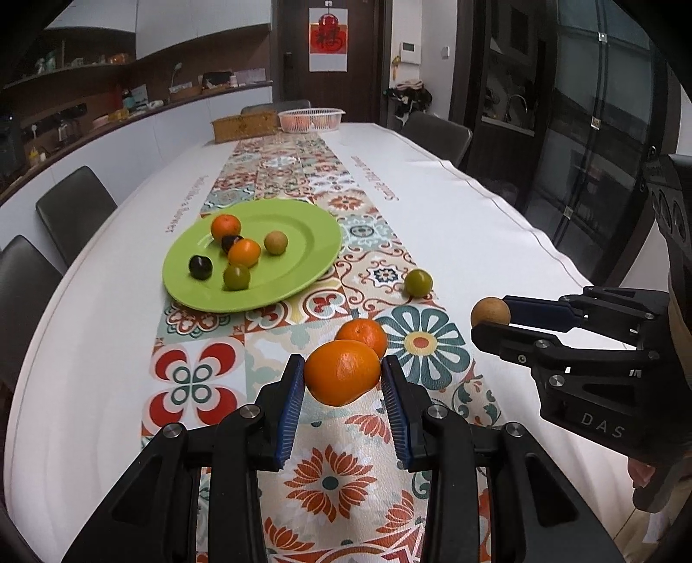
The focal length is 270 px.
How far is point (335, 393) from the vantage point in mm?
105

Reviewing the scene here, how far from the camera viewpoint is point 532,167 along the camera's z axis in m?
1.046

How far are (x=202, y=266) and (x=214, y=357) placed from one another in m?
0.105

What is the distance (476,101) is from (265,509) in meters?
2.207

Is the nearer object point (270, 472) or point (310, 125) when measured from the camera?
point (270, 472)

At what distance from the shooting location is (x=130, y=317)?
0.233 meters

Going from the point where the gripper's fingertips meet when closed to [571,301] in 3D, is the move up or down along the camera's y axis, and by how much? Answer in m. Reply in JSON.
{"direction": "up", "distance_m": 0.030}

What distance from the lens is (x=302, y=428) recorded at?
0.168 m

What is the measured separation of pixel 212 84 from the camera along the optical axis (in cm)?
133.7

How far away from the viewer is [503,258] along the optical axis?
1.039 ft

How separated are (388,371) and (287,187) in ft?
1.425

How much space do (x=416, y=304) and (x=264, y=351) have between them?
0.148 metres

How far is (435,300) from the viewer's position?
0.257m

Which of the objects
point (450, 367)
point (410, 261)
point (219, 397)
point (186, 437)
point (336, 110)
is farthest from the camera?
point (336, 110)

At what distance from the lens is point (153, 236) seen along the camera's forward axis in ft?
1.155

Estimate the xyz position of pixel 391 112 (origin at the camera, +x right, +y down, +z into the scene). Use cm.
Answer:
(42.0, -158.2, 190.0)

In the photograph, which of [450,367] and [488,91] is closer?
[450,367]

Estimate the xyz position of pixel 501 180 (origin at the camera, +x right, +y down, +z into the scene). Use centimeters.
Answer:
(141.7, -101.3, 191.7)

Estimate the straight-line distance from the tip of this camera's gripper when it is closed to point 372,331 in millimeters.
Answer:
65

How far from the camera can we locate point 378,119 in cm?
201.0

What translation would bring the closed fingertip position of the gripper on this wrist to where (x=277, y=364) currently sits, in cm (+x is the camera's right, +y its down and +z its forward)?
(-5.2, 2.1, 7.5)

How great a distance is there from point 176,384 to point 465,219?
44.2 centimetres

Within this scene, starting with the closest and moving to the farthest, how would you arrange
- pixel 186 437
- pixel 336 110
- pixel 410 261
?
pixel 186 437 → pixel 410 261 → pixel 336 110

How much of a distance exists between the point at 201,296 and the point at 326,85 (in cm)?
239.8

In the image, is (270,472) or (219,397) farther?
(219,397)

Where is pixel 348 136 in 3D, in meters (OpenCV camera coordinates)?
(0.020, -0.538, 0.797)

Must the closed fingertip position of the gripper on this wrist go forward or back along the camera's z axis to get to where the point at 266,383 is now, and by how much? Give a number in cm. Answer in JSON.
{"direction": "forward", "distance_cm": 6.2}
